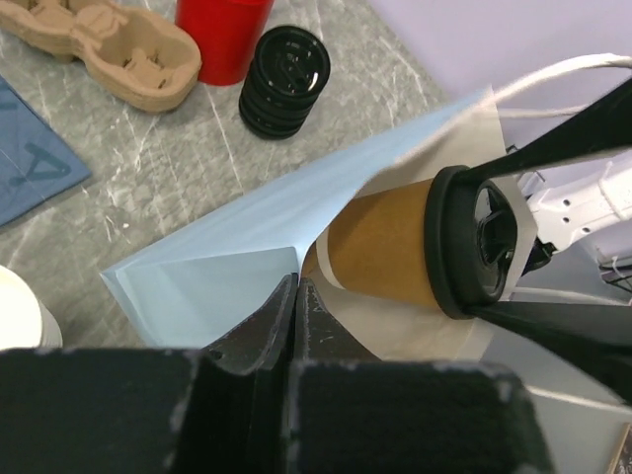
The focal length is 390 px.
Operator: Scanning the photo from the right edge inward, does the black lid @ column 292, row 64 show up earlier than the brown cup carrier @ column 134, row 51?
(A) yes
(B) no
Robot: A
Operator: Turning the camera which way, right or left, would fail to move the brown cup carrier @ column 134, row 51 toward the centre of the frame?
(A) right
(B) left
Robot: A
